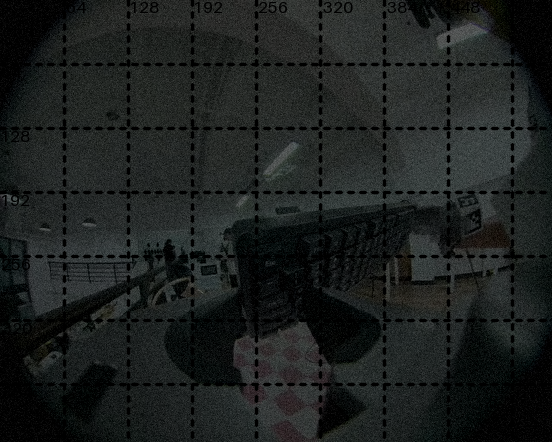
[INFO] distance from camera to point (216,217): 5.98 meters
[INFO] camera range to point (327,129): 2.37 meters
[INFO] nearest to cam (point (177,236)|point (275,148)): point (275,148)
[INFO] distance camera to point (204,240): 5.82 meters
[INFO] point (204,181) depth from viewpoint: 3.94 meters
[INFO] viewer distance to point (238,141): 2.66 meters
